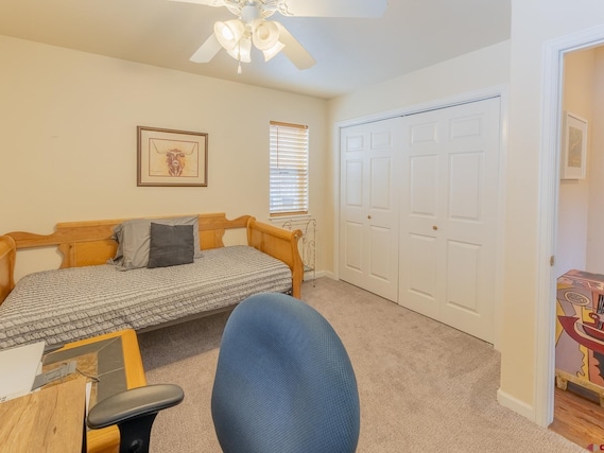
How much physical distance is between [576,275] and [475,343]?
858 millimetres

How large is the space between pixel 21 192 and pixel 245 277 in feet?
6.14

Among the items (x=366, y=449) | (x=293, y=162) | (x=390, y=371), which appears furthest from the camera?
(x=293, y=162)

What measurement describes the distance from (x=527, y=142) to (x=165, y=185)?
2.82 meters

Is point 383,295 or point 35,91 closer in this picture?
point 35,91

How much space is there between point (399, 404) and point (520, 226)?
1204 mm

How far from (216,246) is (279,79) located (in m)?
1.84

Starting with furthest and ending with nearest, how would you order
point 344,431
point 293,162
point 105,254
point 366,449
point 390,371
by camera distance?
1. point 293,162
2. point 105,254
3. point 390,371
4. point 366,449
5. point 344,431

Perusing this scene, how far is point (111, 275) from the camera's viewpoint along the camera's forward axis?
92.5 inches

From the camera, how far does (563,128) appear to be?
2077mm

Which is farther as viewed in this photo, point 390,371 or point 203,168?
point 203,168

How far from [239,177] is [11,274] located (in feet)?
6.87

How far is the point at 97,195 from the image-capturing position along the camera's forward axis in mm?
2697

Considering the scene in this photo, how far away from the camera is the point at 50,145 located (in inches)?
97.5

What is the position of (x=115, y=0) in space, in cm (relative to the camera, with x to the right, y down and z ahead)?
(-110, -133, 183)

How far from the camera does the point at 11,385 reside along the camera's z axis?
1.04 meters

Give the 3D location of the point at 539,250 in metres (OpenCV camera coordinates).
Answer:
(1.21, 0.12, 1.66)

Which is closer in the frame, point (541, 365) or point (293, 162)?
point (541, 365)

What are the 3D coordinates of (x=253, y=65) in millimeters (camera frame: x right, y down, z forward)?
(-444, -1453, 2832)

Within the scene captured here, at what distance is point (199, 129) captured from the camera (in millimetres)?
3158

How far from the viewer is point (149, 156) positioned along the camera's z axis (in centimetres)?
289

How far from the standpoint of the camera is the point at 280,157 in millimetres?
3765

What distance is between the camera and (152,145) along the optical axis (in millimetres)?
2896
